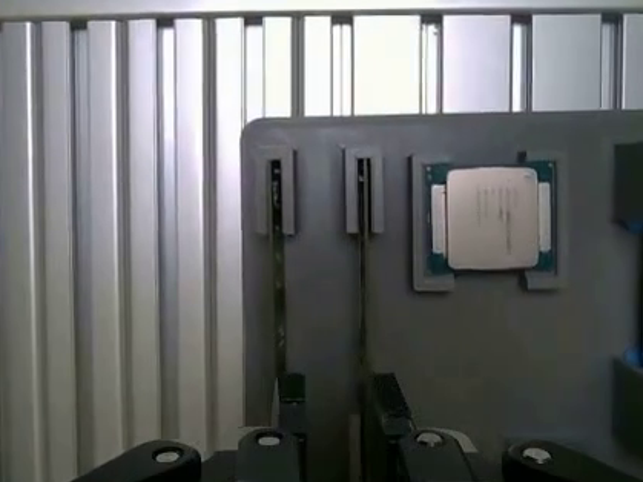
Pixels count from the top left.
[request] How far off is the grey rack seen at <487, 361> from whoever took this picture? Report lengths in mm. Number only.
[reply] 272
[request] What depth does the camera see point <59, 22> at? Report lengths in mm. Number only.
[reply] 264
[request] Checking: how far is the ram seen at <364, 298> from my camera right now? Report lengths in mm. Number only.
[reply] 266
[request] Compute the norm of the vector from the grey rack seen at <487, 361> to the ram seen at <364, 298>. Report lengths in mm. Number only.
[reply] 61
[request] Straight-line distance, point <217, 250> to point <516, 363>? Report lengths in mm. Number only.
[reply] 141
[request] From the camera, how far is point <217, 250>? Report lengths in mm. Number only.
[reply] 272
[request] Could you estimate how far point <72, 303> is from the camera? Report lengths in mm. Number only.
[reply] 272
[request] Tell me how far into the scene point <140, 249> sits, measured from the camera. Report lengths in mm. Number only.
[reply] 272
